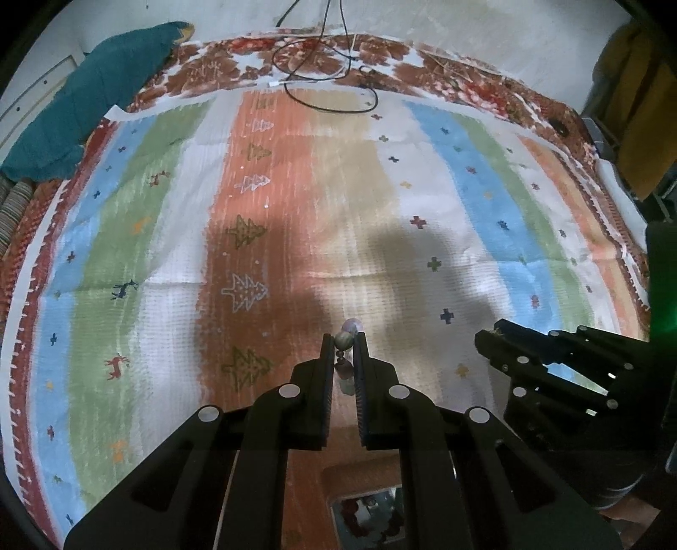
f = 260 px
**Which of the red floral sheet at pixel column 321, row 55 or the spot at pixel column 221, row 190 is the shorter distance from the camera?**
Going with the spot at pixel column 221, row 190.

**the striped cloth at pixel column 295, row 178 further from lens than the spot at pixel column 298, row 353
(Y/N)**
Y.

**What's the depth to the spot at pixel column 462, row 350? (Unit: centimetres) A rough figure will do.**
Close to 23 centimetres.

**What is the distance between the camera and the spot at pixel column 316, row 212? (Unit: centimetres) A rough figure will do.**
The camera is 27 centimetres from the spot at pixel column 316, row 212.

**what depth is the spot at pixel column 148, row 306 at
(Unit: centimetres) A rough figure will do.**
Somewhere near 19 centimetres.

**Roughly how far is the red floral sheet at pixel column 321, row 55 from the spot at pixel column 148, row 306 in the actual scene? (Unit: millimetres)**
It's about 676 millimetres.

